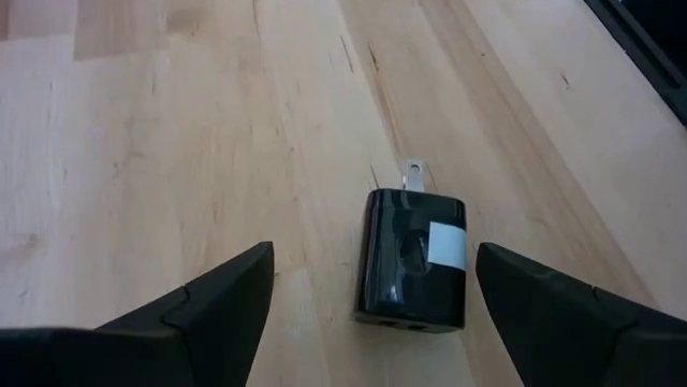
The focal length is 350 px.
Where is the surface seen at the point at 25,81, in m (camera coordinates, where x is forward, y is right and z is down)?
(0.158, -0.147, -0.053)

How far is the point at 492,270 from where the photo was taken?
97mm

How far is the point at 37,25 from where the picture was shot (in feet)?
0.566

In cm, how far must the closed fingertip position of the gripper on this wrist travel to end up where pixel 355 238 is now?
2.5

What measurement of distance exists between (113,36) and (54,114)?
0.051 meters

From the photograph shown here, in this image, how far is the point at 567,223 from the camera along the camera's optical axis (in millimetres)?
141

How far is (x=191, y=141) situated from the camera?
149mm

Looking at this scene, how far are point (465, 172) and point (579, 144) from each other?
0.191 ft

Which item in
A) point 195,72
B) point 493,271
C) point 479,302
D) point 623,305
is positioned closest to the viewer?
point 623,305

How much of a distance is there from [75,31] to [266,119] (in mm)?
112

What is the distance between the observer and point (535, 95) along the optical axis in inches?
6.65

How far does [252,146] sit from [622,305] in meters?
0.132

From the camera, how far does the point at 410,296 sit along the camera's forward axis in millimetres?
95

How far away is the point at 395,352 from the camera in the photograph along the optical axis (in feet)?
0.385

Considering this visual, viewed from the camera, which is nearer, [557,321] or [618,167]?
[557,321]

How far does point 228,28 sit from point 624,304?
0.633 feet

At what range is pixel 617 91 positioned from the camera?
0.173 m

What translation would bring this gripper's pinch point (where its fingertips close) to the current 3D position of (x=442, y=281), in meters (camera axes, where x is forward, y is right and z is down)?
(-0.013, 0.017, 0.004)

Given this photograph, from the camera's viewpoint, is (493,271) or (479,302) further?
(479,302)

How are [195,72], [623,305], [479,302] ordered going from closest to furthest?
[623,305] → [479,302] → [195,72]

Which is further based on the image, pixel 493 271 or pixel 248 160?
pixel 248 160

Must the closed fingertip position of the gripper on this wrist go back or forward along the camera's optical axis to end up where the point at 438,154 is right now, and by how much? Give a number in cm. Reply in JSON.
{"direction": "forward", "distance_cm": 4.2}

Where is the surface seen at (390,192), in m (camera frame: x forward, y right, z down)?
(0.107, 0.013, -0.001)

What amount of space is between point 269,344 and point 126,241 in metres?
0.067

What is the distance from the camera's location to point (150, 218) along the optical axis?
13.3 centimetres

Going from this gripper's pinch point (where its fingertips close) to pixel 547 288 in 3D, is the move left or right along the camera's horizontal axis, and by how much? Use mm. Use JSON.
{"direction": "right", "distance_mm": 34}

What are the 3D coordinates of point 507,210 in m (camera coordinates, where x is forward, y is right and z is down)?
(0.142, 0.066, 0.006)
